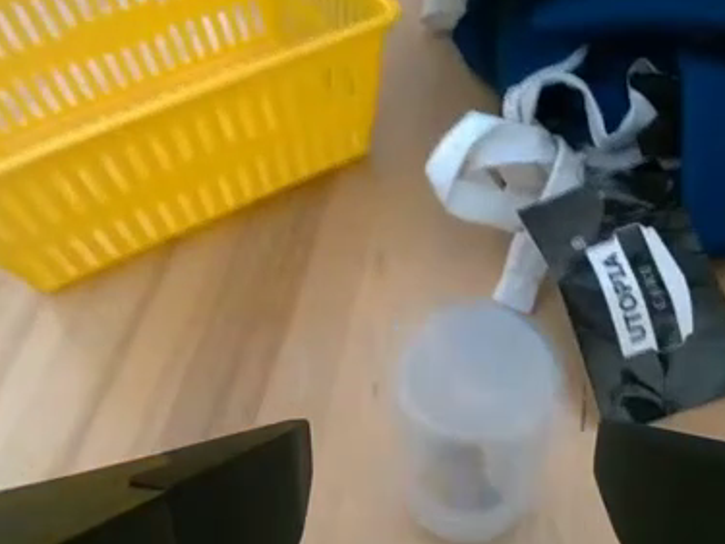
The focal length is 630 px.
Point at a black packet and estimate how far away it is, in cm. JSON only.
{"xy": [662, 357], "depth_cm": 16.9}
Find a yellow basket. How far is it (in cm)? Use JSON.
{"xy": [142, 151], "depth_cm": 18.0}
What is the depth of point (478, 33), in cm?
24.2
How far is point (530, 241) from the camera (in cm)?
18.4
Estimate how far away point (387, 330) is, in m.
0.19
